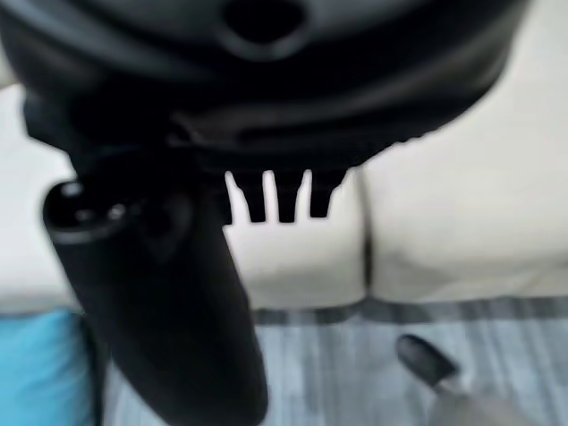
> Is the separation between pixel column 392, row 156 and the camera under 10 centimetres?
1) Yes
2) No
2)
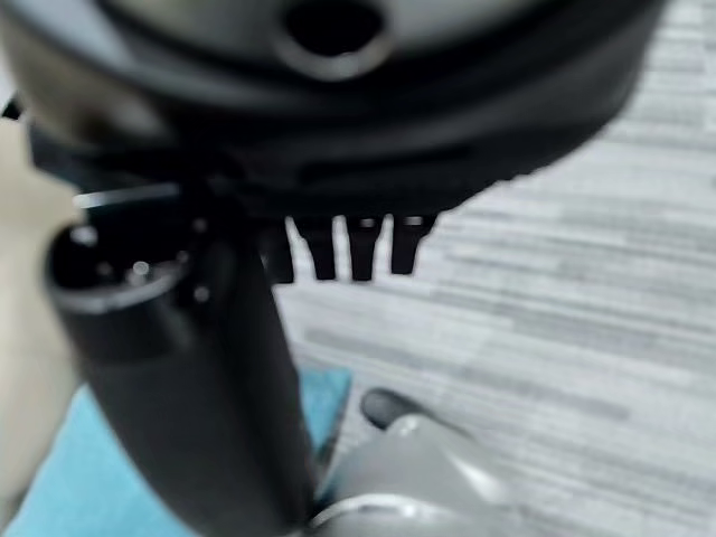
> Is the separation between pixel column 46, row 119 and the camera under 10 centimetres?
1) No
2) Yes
2)
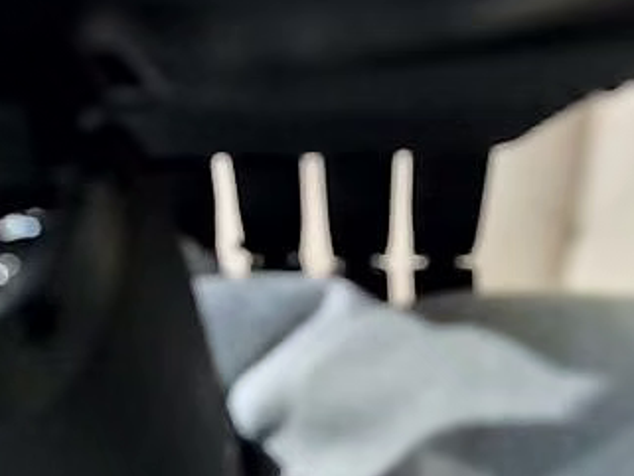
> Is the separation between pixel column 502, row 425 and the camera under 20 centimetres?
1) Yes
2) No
1)
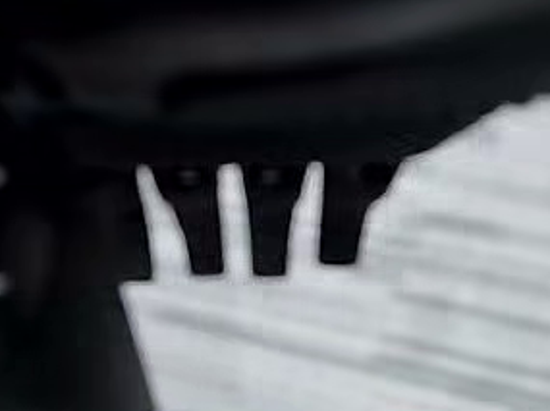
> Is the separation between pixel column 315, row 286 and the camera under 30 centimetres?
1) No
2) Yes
1)
